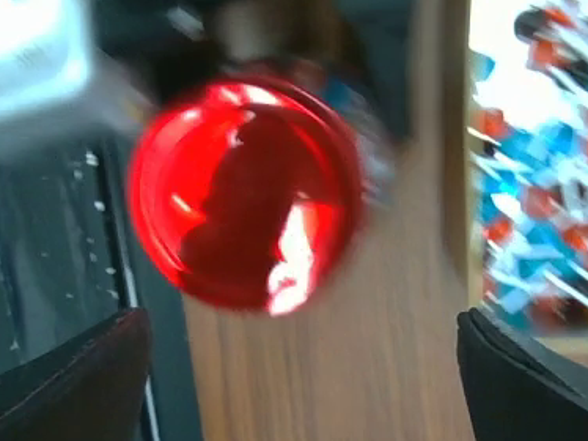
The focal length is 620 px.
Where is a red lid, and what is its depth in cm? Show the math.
Pixel: (247, 188)
Opposite edges: (189, 291), (300, 90)
Size in the image = √((300 − 189)² + (291 − 90)²) = 230 px
Real size ≈ 6.1 cm
Distance from the camera = focal length × real size / size in the image = 620 × 6.1 / 230 = 16.4 cm
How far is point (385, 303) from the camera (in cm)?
30.4
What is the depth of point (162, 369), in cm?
35.1
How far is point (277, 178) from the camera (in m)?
0.16
